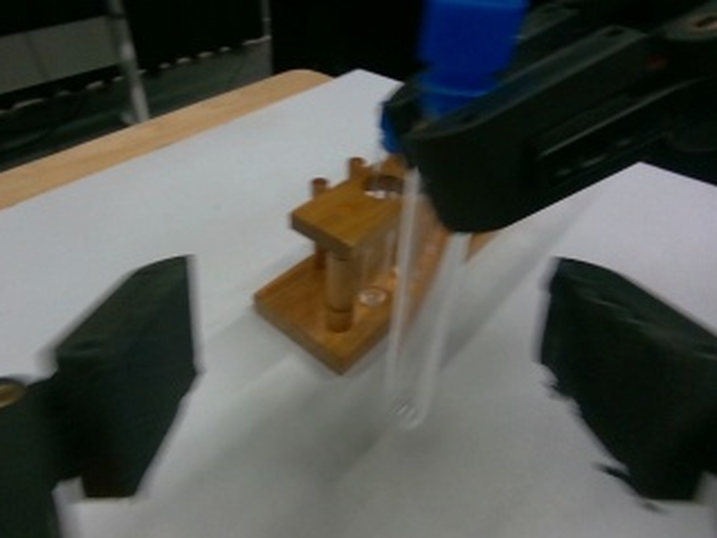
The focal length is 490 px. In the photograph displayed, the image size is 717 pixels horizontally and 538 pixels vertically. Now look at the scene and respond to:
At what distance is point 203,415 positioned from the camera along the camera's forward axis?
230 mm

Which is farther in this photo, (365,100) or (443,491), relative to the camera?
(365,100)

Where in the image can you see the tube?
(414, 316)

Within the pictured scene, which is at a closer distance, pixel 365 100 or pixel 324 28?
pixel 365 100

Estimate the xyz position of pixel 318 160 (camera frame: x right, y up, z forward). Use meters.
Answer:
(-0.036, 0.093, 0.418)

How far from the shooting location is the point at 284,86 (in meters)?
0.59

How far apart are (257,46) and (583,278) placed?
9.079 ft

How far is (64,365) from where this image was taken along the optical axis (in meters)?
0.06

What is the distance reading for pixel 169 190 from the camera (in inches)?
14.68

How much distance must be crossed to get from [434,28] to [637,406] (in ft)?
0.23

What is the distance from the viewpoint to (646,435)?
0.230 feet

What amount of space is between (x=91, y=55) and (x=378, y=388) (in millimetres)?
1773

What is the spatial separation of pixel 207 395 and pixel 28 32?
1.67 m

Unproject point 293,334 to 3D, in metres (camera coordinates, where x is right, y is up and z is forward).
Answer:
(-0.036, -0.035, 0.263)

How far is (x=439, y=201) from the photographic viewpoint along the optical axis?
0.10m

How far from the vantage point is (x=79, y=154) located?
0.45m

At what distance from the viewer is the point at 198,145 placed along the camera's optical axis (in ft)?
1.41

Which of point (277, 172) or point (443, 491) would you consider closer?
point (443, 491)
